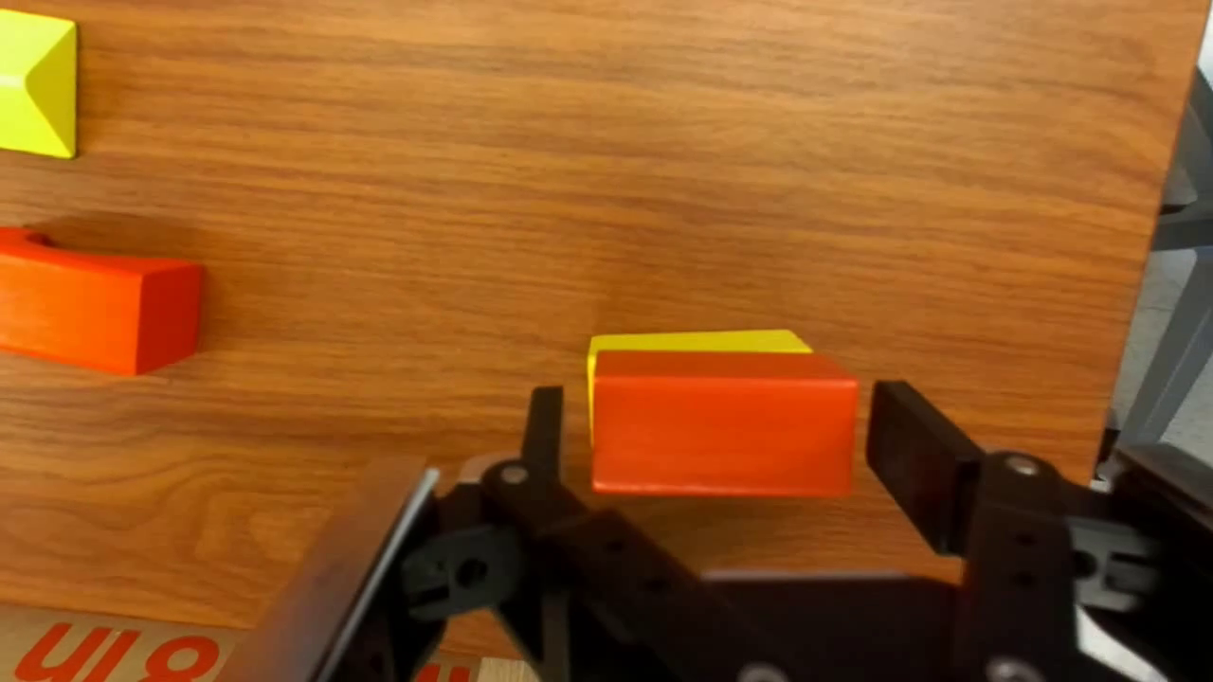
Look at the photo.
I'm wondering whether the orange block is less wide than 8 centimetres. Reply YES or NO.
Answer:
YES
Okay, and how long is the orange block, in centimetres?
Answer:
roughly 5.5 centimetres
